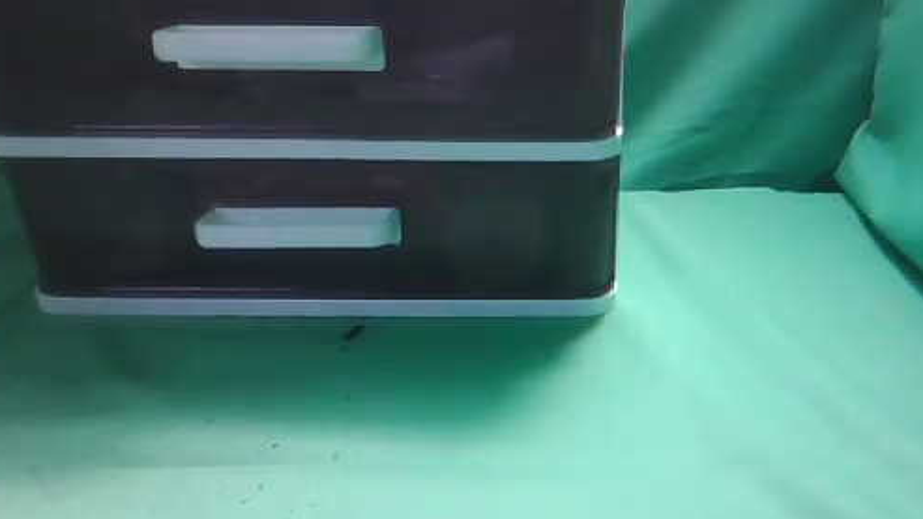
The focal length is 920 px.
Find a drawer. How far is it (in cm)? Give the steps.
Pixel: (122, 229)
Edges: (29, 229), (615, 229)
Size in pixels = 615 − 29 = 586 px
True size ≈ 32.1 cm
Depth = focal length × true size / size in pixels = 920 × 32.1 / 586 = 50.4 cm
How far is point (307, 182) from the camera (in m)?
0.48
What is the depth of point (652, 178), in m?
0.69
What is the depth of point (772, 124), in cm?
68.6
